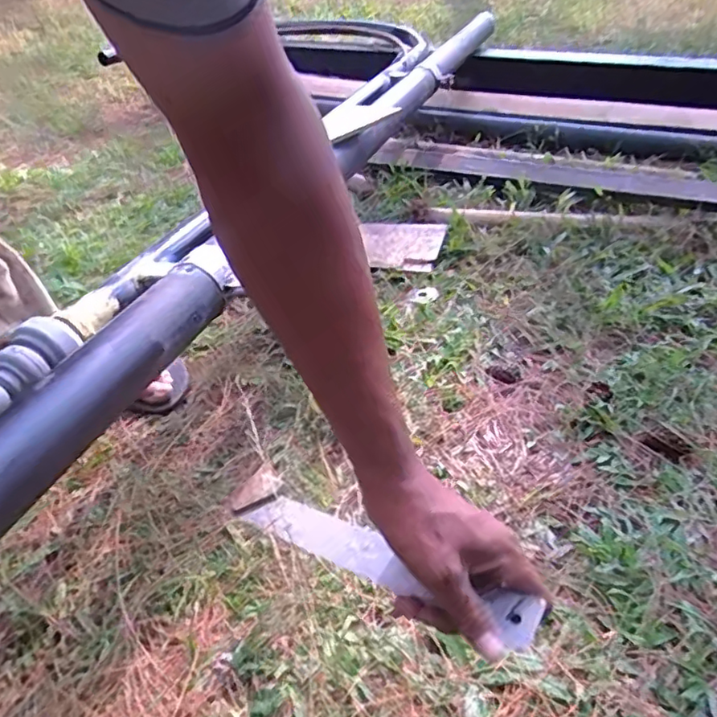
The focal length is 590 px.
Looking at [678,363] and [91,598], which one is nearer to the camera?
[91,598]

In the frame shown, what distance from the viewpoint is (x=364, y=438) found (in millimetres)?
383

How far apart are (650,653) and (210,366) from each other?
2.164 feet

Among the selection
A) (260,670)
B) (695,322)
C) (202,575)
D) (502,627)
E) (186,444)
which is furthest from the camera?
(695,322)

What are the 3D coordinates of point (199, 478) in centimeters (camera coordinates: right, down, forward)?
(-19.4, 14.7, 73.0)

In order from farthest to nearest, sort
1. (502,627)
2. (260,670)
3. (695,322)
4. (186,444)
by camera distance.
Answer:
(695,322), (186,444), (260,670), (502,627)

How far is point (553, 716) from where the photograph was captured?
0.511 m

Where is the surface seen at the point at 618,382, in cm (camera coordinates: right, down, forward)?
(36.4, 3.3, 83.2)

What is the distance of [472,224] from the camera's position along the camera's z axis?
119.6cm

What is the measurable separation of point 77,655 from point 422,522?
0.390 m

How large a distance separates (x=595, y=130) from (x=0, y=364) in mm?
1469

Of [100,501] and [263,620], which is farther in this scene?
[100,501]

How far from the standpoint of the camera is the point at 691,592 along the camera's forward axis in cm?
60.8

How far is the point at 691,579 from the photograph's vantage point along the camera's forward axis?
2.035 feet

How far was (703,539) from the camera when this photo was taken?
26.04 inches

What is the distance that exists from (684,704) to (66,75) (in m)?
2.745

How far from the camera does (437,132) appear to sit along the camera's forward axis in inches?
66.17

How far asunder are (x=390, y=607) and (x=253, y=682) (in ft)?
0.471

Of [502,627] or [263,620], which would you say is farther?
[263,620]

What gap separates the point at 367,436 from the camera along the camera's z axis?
1.247 feet

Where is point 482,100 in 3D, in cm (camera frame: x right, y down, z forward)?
(35.8, -74.6, 171.2)

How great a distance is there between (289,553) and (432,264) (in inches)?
24.17

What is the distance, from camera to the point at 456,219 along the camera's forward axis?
118.4cm
